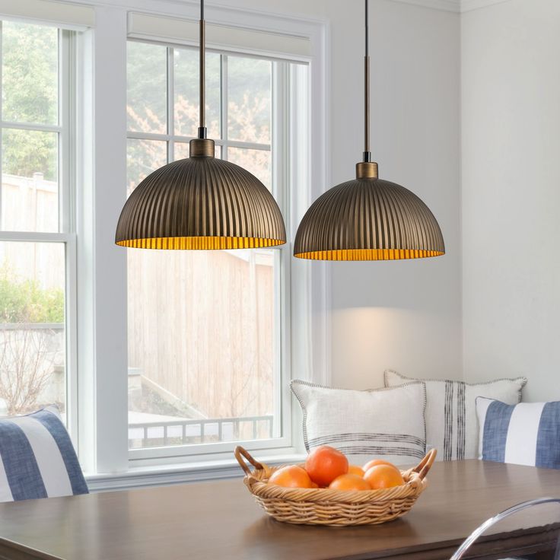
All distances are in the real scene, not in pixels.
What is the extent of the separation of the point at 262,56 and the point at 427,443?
1.85 meters

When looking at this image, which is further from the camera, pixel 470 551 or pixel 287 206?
pixel 287 206

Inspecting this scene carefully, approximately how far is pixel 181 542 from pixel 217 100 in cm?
240

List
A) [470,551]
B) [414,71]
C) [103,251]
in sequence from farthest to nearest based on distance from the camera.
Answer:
[414,71] → [103,251] → [470,551]

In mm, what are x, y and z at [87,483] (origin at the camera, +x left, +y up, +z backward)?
(756, -801, -3373)

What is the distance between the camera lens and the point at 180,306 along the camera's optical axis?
3707 millimetres

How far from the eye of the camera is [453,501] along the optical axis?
226 cm

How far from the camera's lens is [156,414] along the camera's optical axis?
3.63m

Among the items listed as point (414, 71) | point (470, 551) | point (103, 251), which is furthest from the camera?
point (414, 71)

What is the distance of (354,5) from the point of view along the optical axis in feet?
13.1

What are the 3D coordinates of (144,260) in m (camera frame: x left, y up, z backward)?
(0.58, 0.08, -3.63)

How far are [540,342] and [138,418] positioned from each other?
1.81 meters

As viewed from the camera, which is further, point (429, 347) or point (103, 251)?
point (429, 347)

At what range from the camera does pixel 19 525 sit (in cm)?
201

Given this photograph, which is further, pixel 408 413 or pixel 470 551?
pixel 408 413

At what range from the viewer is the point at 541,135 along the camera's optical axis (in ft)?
12.7

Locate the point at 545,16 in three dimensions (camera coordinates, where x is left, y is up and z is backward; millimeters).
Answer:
(-1195, 1188, -3863)

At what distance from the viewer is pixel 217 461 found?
3.66 metres

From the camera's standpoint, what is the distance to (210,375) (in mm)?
3758

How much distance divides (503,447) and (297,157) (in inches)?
61.0

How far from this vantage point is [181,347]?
3.70m

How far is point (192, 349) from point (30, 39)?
1.44 meters

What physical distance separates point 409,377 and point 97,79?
6.39ft
